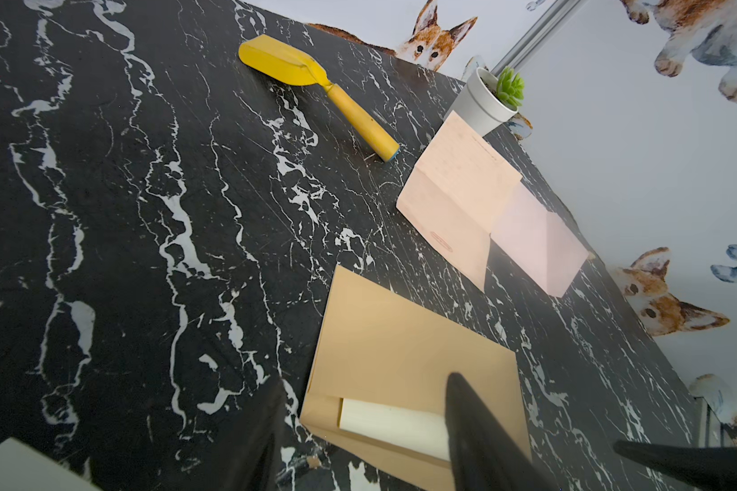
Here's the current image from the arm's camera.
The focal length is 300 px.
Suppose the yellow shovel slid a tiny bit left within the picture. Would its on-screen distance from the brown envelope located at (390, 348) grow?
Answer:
yes
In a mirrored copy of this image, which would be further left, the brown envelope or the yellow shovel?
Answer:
the brown envelope
